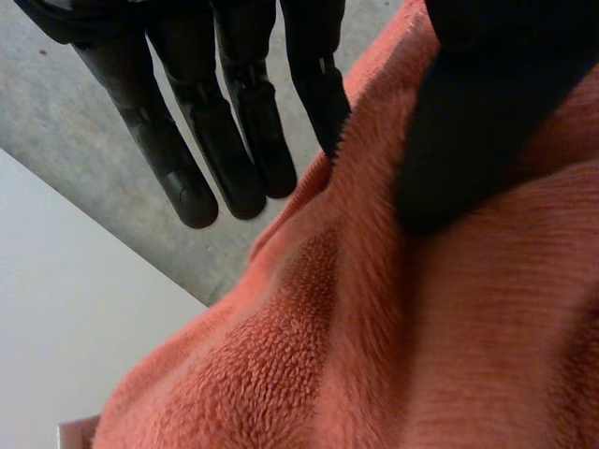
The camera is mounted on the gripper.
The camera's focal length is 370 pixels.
Operator: What's the distance to pixel (343,26) from the camera position?
Robot: 42.2cm from the camera.
Operator: What is the depth value of pixel (218,267)?
Robot: Estimated at 45.0cm.
Operator: Is pixel (168,98) at less than 20cm from the camera? Reply YES or NO.
Robot: NO
Operator: What is the depth value of pixel (129,258)?
Robot: Estimated at 43.0cm.
Operator: Find the distance between pixel (127,134) and the camera.
Robot: Depth: 43.6cm.
Operator: Distance of pixel (62,94) relative to pixel (127,134)?
Robot: I get 9.0cm.
Operator: If you stretched a string from pixel (129,258) straight to pixel (139,337), how long would it be?
Robot: I get 9.2cm.
Operator: Report the depth value at pixel (62,94).
Robot: The camera is 43.3cm from pixel (62,94).
